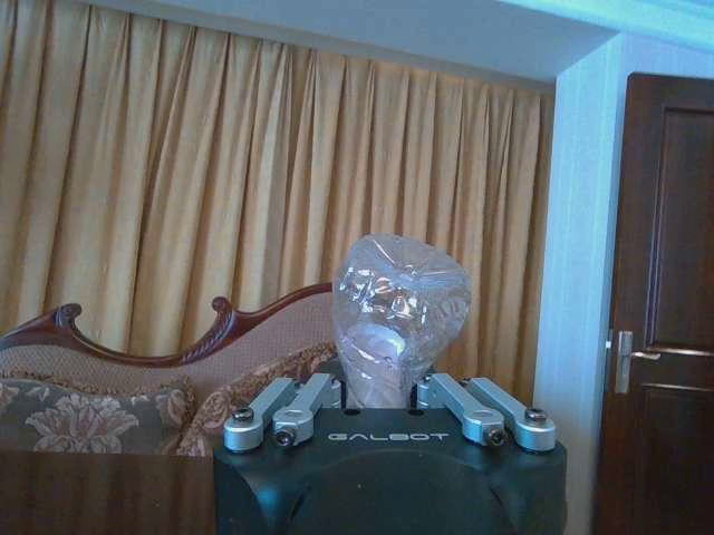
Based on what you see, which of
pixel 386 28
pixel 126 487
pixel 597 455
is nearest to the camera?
pixel 126 487

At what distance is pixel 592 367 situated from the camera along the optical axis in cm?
178.5

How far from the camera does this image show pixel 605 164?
72.42 inches

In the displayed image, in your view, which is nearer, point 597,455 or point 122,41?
point 597,455

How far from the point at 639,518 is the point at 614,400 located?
1.493ft

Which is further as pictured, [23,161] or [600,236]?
[23,161]

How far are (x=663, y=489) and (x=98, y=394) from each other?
82.77 inches

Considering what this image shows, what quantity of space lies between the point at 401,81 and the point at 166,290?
1.751 meters

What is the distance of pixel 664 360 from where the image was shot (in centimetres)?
165.9

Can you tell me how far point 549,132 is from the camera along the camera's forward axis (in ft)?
8.807

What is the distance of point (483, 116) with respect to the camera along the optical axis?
2632 mm

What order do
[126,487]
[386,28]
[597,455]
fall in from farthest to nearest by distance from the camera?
1. [386,28]
2. [597,455]
3. [126,487]

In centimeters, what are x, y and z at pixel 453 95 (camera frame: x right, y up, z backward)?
(60.5, 104.5, -259.4)

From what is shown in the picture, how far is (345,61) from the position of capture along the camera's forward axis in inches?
97.15

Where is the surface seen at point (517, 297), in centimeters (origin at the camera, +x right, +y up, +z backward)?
(99.8, -16.3, -263.5)

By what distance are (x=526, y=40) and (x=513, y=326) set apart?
154.4cm

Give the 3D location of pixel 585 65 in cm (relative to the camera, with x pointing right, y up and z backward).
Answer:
(110.1, 97.0, -204.4)

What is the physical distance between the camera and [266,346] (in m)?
1.745

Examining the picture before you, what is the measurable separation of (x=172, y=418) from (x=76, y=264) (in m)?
1.149

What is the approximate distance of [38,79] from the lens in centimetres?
213.9

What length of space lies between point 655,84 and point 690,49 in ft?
1.436

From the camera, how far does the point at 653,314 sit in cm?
167.2

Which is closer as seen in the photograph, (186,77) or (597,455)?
(597,455)
